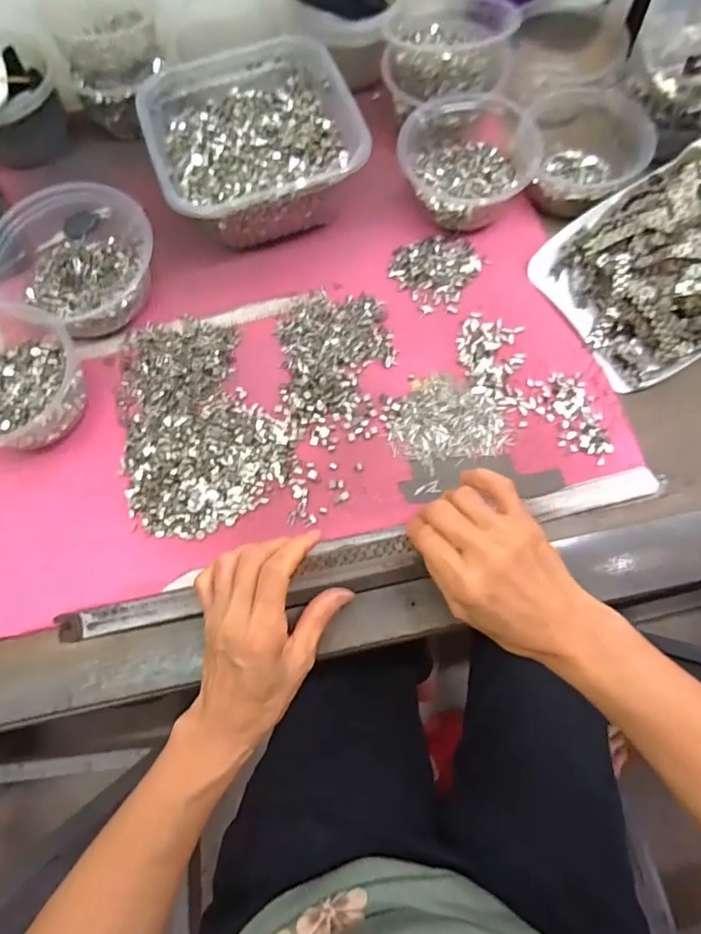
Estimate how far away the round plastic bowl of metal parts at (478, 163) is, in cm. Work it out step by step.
Endpoints: (397, 156), (542, 156)
Physical size ≈ 13.0 cm
Size in the image = 542 - 397 = 145 px
Focal length ≈ 540 px
Depth = focal length · physical size / size in the image = 540 · 13.0 / 145 = 48.4 cm
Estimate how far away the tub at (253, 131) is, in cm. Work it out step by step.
Endpoints: (156, 175), (360, 110)
Physical size ≈ 19.3 cm
Size in the image = √((360 - 156)² + (175 - 110)²) = 214 px
Depth = focal length · physical size / size in the image = 540 · 19.3 / 214 = 48.7 cm
